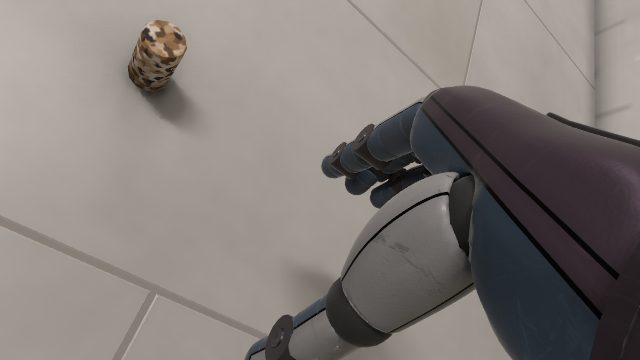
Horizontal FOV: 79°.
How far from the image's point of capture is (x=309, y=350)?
0.102 metres

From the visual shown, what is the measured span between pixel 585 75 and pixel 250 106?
2.220 feet

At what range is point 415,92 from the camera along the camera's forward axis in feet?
1.297

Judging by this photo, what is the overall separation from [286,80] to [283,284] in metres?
0.154

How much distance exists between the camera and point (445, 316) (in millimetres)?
346

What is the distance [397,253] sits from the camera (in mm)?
79

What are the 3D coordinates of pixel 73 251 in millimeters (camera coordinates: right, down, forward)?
(-127, 37, 200)

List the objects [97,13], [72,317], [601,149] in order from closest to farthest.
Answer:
1. [601,149]
2. [72,317]
3. [97,13]

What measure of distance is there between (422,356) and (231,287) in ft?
0.584

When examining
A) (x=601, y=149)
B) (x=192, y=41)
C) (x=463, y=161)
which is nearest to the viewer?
(x=601, y=149)

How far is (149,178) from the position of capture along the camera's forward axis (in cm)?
22.9

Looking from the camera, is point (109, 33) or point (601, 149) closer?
point (601, 149)

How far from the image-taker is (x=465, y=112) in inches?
3.57

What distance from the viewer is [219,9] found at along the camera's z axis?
0.284 meters

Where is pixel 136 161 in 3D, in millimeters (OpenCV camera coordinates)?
(-107, -11, 227)

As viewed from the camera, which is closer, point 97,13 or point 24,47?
point 24,47

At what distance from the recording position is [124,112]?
0.753 feet

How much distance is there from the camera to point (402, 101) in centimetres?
38.0

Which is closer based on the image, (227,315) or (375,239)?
(375,239)

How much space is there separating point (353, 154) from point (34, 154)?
0.167 meters

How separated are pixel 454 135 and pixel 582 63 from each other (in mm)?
774

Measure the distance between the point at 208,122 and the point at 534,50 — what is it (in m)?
0.541

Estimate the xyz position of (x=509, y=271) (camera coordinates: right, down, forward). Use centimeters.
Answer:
(2.9, 1.4, 5.9)
